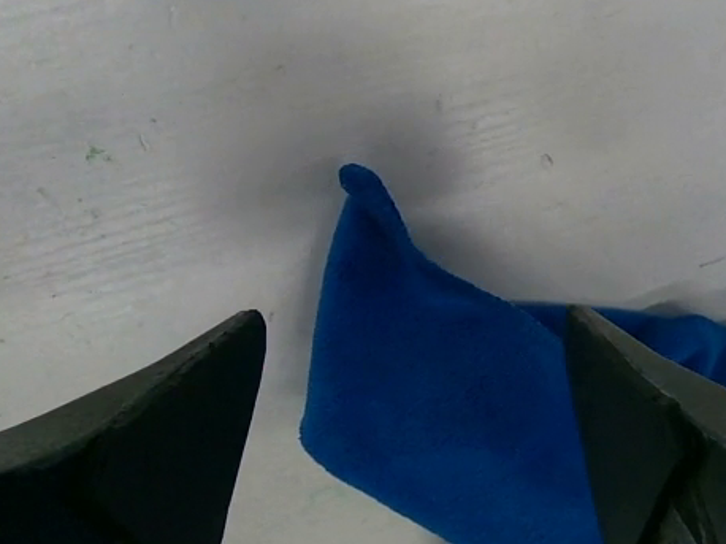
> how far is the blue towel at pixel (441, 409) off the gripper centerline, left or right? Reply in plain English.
I need to move sideways to line up with the blue towel at pixel (441, 409), and the move is 0.6 centimetres to the right.
